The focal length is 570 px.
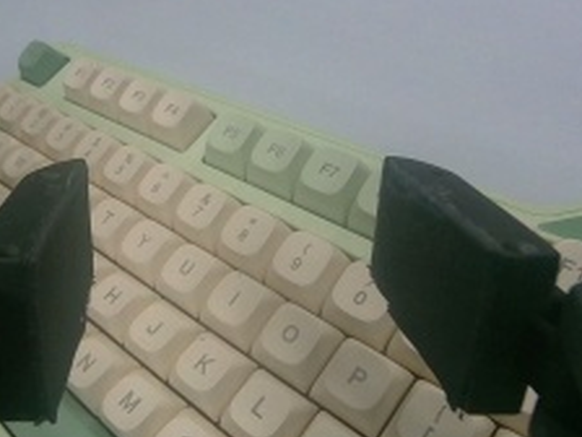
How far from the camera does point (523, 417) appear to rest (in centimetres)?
12.5

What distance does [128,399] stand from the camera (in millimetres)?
141

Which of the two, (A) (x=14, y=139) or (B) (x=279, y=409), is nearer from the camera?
(B) (x=279, y=409)

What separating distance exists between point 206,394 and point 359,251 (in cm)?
5.6

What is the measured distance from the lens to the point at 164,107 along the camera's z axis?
19.9 cm

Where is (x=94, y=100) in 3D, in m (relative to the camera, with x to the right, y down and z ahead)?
(-0.078, -0.047, 0.216)

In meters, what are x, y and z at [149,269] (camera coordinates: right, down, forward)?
(-0.043, 0.015, 0.166)

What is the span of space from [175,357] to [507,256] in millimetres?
101

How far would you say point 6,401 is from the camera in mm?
68

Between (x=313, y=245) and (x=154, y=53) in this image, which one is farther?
(x=154, y=53)

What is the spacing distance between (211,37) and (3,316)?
252mm

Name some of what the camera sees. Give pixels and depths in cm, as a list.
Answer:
- keyboard (190, 245): 16.6 cm

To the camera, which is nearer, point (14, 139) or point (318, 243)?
point (318, 243)

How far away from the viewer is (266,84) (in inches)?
10.16

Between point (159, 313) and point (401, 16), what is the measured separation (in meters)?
0.19

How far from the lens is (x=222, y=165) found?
0.19 meters

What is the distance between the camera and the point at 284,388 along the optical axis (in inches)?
5.44

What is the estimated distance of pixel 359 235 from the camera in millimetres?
163
